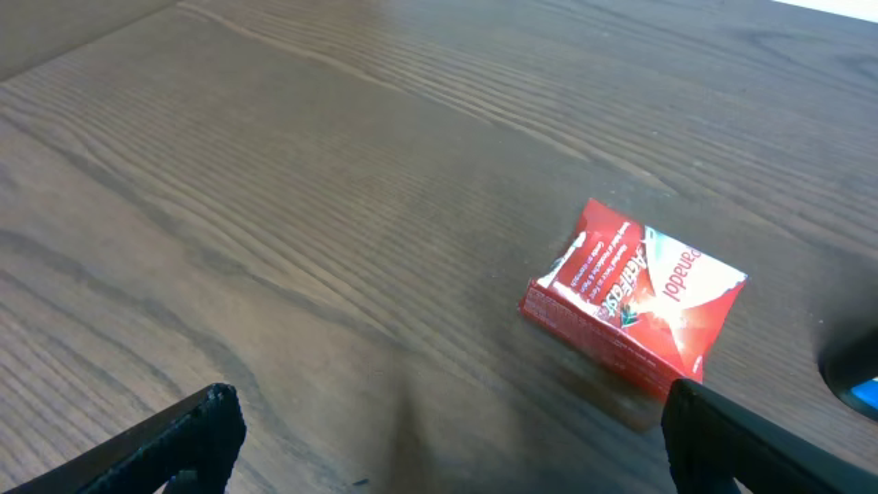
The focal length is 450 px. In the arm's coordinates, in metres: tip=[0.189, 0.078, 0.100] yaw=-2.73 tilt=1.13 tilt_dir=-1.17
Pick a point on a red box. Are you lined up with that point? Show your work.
Red box: pixel (635, 294)
Where the gripper would land, going straight down: below the picture
Offset right in the picture ≈ 0.091 m
Offset up in the picture ≈ 0.078 m
Picture right, in the arm's axes = (cos(yaw), sin(yaw)) = (cos(-2.73), sin(-2.73)) = (-0.916, -0.400)
Picture up, in the arm's axes = (-sin(yaw), cos(yaw)) = (0.400, -0.916)
Move = offset right × picture right + offset up × picture up = 0.091 × (-0.916, -0.400) + 0.078 × (0.400, -0.916) = (-0.052, -0.108) m
Goal = tip + move = (0.189, 0.078) + (-0.052, -0.108) = (0.137, -0.030) m
Distance to move = √((-0.052)² + (-0.108)²) = 0.120 m
Lined up (within 0.02 m)? 0.120 ≥ 0.02, so no
